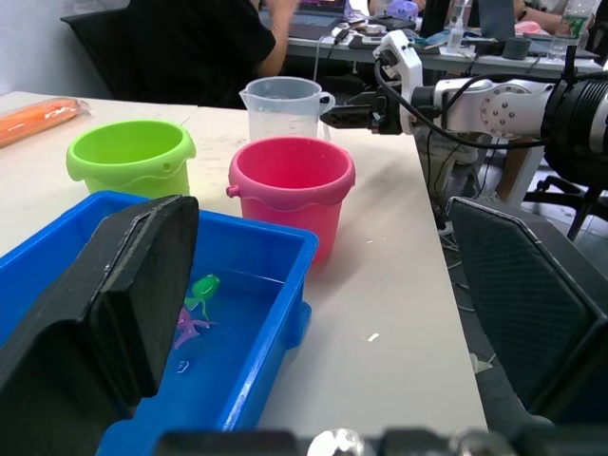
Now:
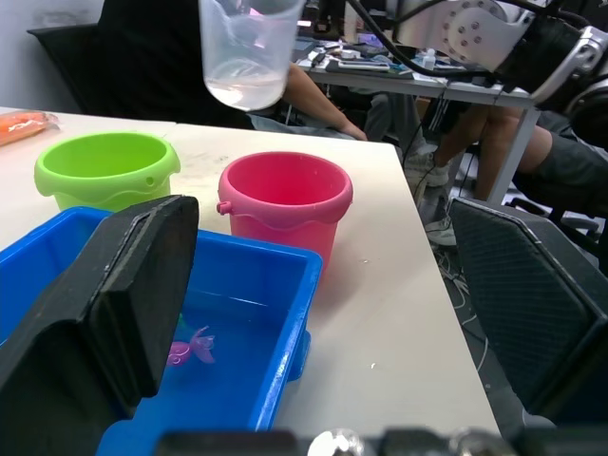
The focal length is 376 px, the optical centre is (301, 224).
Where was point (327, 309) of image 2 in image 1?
[329, 285]
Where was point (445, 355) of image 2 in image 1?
[438, 331]
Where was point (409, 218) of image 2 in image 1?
[420, 201]
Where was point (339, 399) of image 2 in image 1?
[333, 366]
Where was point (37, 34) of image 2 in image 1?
[69, 21]
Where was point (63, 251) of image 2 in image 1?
[90, 230]
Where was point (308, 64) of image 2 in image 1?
[331, 41]
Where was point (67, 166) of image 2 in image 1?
[95, 153]
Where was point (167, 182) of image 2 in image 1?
[183, 167]
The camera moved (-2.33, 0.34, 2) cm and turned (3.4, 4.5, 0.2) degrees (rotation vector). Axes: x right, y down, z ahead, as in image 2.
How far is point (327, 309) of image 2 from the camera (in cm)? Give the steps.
In image 1: (329, 285)
Lens distortion: small
Corrected for the turn = (329, 285) rotated by (-3.4, -4.5, -0.2) degrees = (300, 308)
Shift in x = 300 − 327 = -27 px
Pixels from centre = 300 − 301 = -1 px
Depth = (focal length × move right − pixels from centre × move ahead) / shift = (376 × (-2.33) − (-1) × 2) / (-27) = (-876.08 − (-2)) / (-27) = -874.08 / (-27) = 32.4 cm
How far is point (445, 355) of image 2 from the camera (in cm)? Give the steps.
In image 1: (438, 331)
Lens distortion: small
Corrected for the turn = (438, 331) rotated by (-3.4, -4.5, -0.2) degrees = (408, 352)
Shift in x = 408 − 445 = -37 px
Pixels from centre = 408 − 301 = 107 px
Depth = (focal length × move right − pixels from centre × move ahead) / shift = (376 × (-2.33) − 107 × 2) / (-37) = (-876.08 − 214) / (-37) = -1090.08 / (-37) = 29.5 cm
